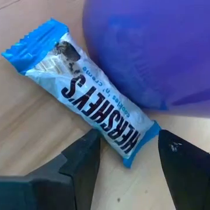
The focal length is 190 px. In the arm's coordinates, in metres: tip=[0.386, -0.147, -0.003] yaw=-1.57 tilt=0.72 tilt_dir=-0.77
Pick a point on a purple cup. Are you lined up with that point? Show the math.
Purple cup: at (189, 47)
Where the gripper would land if it went straight down: (131, 139)
Error right in the image: about -0.014 m (measured parallel to the ground, though from here the point appears right of the landing spot)
Error up in the image: about 0.031 m
Image right, in the arm's axes = (cos(yaw), sin(yaw)) = (cos(-1.57), sin(-1.57)) = (0.001, -1.000)
Image up, in the arm's axes = (-sin(yaw), cos(yaw)) = (1.000, 0.001)
Move = error right * image right + error up * image up = -0.014 * (0.001, -1.000) + 0.031 * (1.000, 0.001) = (0.031, 0.014) m
New position = tip + move = (0.386, -0.147) + (0.031, 0.014) = (0.417, -0.133) m
Distance to move = sqrt(0.031^2 + 0.014^2) = 0.034 m
Lined up (within 0.02 m)? 0.034 >= 0.02, so no
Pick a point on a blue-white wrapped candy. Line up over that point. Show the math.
Blue-white wrapped candy: at (95, 100)
Where the gripper would land if it went straight down: (131, 139)
Error right in the image: about -0.025 m
Error up in the image: about 0.020 m
Image right, in the arm's axes = (cos(yaw), sin(yaw)) = (cos(-1.57), sin(-1.57)) = (0.001, -1.000)
Image up, in the arm's axes = (-sin(yaw), cos(yaw)) = (1.000, 0.001)
Move = error right * image right + error up * image up = -0.025 * (0.001, -1.000) + 0.020 * (1.000, 0.001) = (0.020, 0.025) m
New position = tip + move = (0.386, -0.147) + (0.020, 0.025) = (0.406, -0.122) m
Distance to move = sqrt(0.020^2 + 0.025^2) = 0.032 m
Lined up before moving (within 0.02 m)? 0.032 >= 0.02, so no
